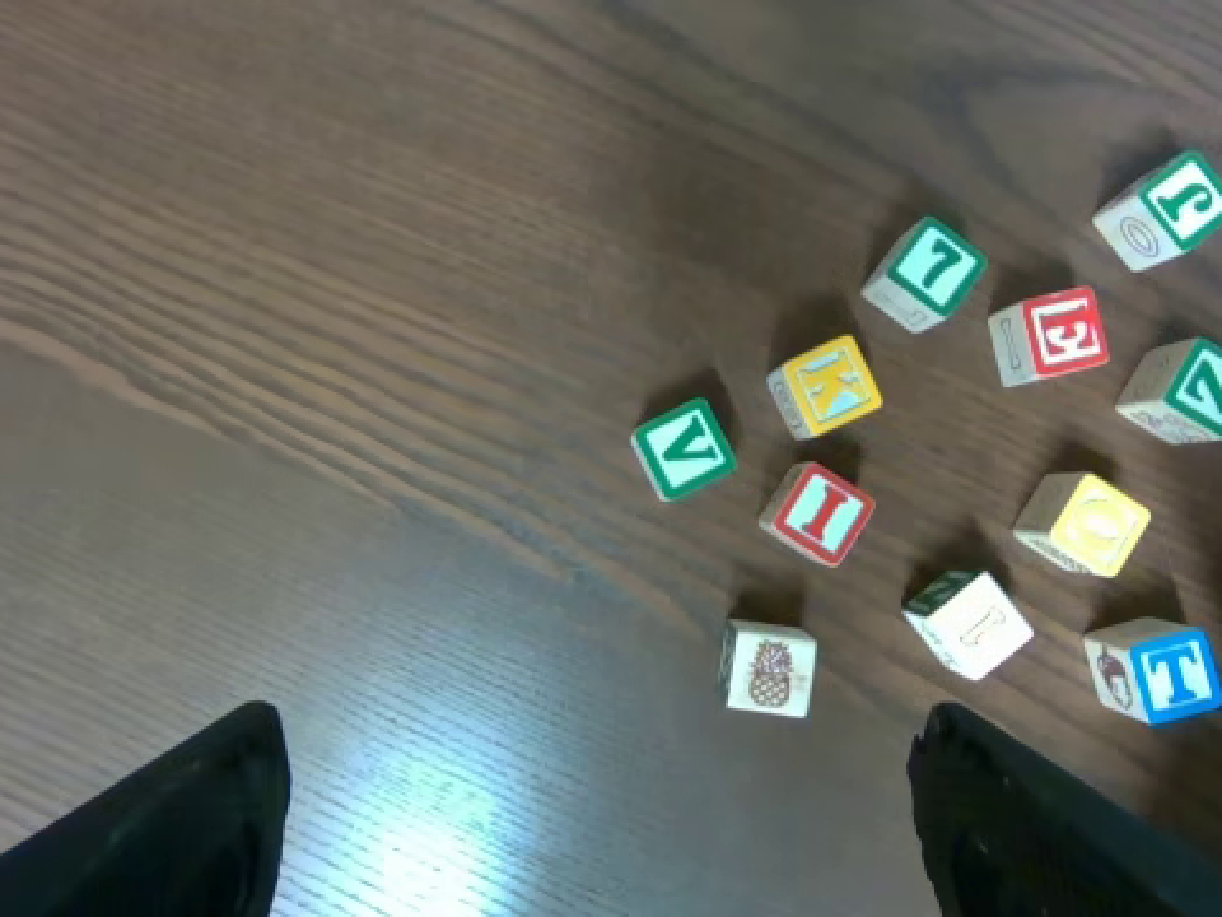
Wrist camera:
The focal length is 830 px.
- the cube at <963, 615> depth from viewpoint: 30.9 centimetres
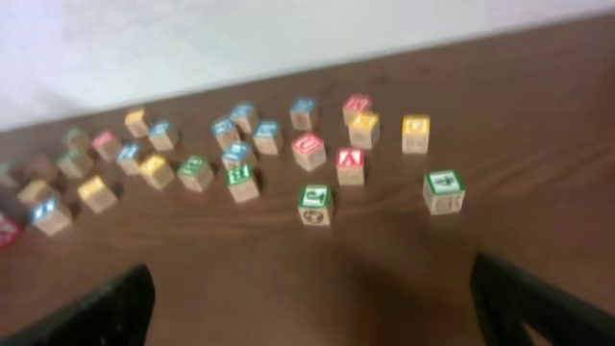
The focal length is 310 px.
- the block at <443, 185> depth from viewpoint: 30.2 centimetres
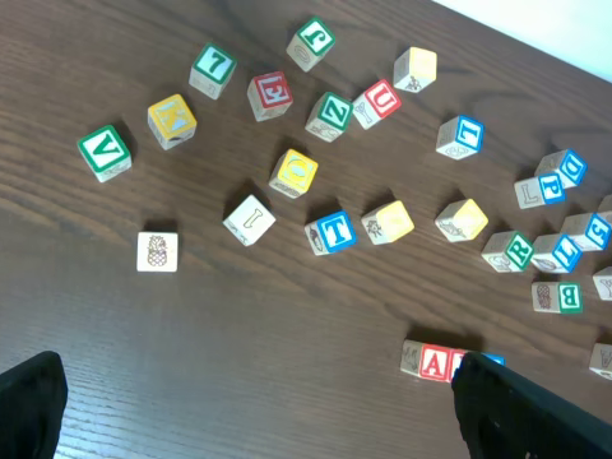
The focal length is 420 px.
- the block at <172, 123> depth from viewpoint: 33.8 centimetres
